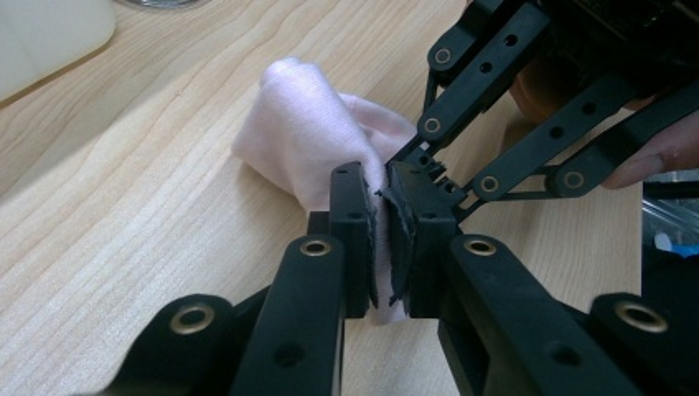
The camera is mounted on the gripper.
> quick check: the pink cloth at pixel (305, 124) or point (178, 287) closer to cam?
Out of the pink cloth at pixel (305, 124) and point (178, 287), closest to the camera is the pink cloth at pixel (305, 124).
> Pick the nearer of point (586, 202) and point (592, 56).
Between point (592, 56) and point (586, 202), the nearer to the camera turns out to be point (592, 56).
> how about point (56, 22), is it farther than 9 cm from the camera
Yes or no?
Yes.
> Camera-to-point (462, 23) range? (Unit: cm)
The distance between the lens and point (462, 23) is 11.5 cm.
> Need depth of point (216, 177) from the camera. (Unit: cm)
The range from the camera to point (216, 177) is 15.4 cm.
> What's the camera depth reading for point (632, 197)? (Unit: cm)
Point (632, 197) sits 19.4 cm from the camera.
